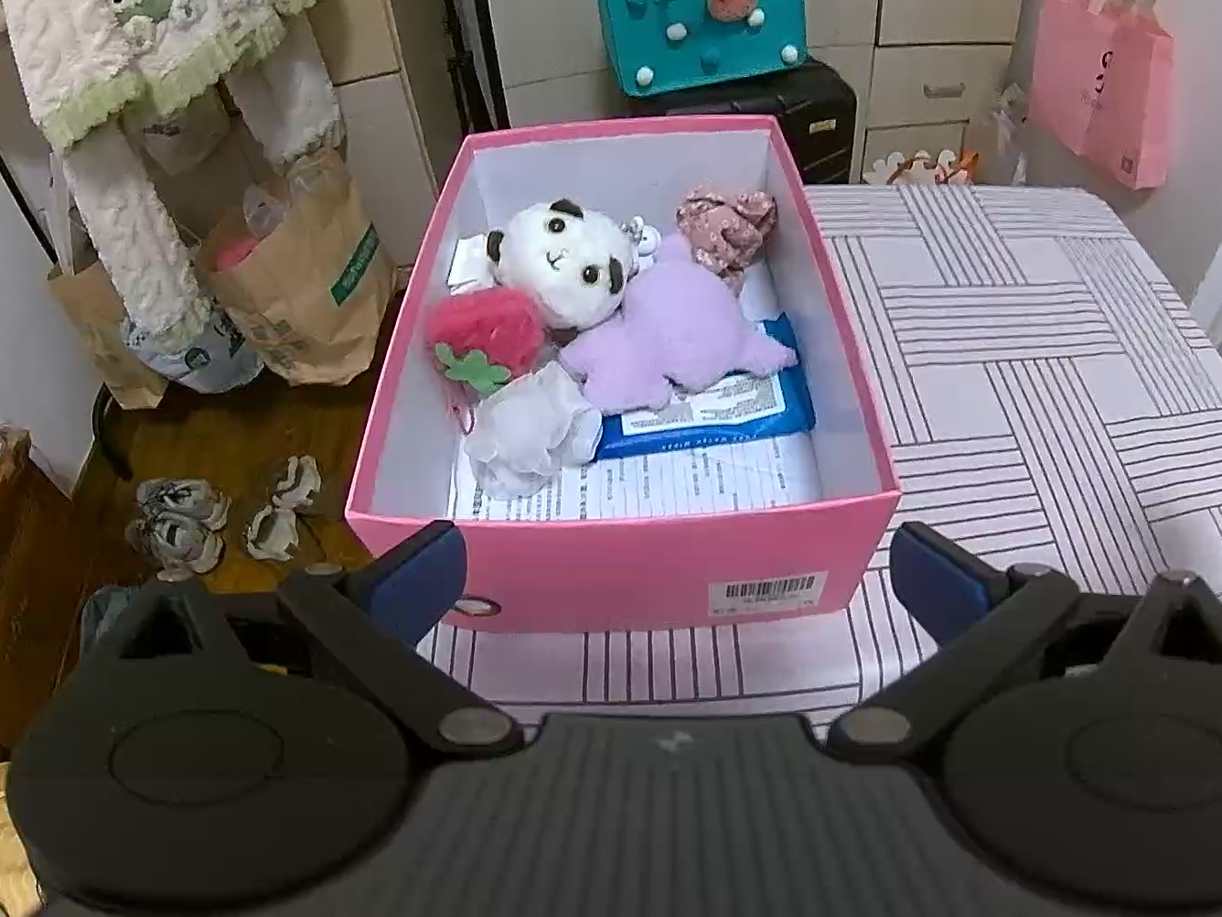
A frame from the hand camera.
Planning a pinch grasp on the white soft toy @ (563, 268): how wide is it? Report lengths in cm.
7.4 cm.

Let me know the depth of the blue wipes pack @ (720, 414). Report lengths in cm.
37.5 cm.

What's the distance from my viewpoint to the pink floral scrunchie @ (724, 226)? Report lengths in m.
0.396 m.

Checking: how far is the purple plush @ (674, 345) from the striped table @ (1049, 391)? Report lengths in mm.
247 mm.

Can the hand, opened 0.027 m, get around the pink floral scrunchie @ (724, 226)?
No.

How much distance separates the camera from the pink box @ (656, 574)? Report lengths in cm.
25.4 cm.

